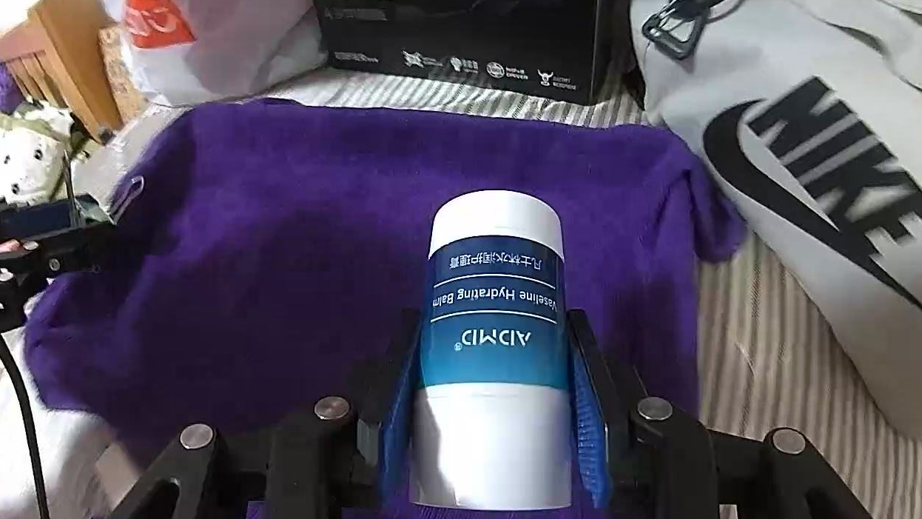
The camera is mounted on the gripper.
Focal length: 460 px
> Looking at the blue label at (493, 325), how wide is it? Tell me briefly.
Width-wise, the blue label at (493, 325) comes in at 31 mm.
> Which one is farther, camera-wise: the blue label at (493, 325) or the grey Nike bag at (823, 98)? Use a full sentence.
Between the blue label at (493, 325) and the grey Nike bag at (823, 98), the object deeper in the scene is the grey Nike bag.
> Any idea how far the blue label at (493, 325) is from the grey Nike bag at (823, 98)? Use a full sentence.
Taking depth into account, the blue label at (493, 325) and the grey Nike bag at (823, 98) are 157 mm apart.
